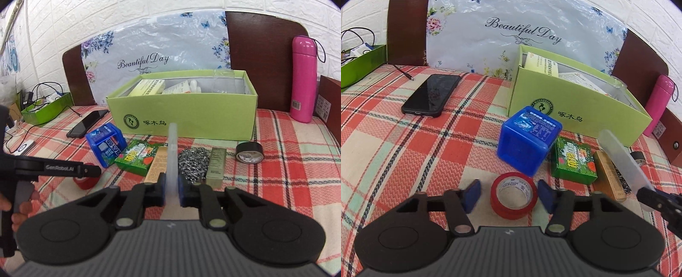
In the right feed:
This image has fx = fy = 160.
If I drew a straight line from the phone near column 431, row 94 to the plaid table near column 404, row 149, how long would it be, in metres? It's about 0.117 metres.
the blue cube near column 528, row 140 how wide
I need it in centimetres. About 5.3 centimetres.
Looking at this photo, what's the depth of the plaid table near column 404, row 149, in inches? About 6.7 inches.
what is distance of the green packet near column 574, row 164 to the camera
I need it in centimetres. 18.6 centimetres or so.
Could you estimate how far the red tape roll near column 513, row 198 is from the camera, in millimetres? Looks like 161 millimetres.
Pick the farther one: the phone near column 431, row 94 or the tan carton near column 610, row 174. The phone lies farther out.
